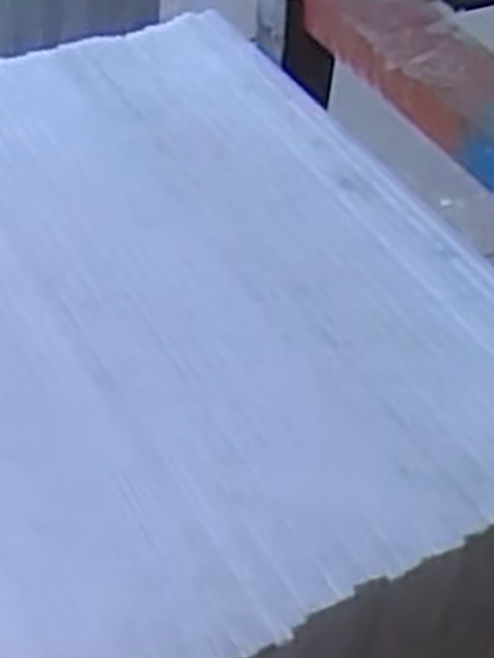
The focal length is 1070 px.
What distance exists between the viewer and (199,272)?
738 mm

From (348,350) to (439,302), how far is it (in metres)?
0.08

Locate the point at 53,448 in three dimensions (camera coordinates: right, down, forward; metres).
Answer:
(-0.114, 0.071, 0.638)

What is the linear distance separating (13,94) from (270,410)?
0.44 m

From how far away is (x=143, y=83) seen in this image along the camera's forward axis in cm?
93.6

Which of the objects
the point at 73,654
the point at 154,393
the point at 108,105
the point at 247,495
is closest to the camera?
the point at 73,654

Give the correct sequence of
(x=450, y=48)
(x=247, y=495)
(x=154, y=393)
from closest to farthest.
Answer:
(x=247, y=495)
(x=154, y=393)
(x=450, y=48)

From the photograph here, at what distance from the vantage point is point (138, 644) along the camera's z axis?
0.53 m

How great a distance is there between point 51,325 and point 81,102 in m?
0.28

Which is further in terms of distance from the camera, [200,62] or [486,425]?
[200,62]

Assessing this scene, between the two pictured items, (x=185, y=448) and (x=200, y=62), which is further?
(x=200, y=62)

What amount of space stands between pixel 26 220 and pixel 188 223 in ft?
0.41

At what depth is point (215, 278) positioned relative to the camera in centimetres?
73.6

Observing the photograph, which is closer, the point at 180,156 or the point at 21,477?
the point at 21,477

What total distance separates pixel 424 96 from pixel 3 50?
0.46 meters

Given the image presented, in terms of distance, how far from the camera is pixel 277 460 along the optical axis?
2.034ft

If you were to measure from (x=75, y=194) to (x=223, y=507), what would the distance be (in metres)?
0.33

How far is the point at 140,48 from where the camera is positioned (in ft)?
3.23

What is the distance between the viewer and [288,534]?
58.0cm

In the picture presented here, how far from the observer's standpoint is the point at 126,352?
69.1 cm

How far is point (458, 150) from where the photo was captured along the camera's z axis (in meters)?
0.77

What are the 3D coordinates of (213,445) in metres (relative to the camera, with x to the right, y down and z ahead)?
(-0.019, 0.069, 0.630)

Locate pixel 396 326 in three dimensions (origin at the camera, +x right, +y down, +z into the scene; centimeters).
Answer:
(10.0, -0.1, 71.0)
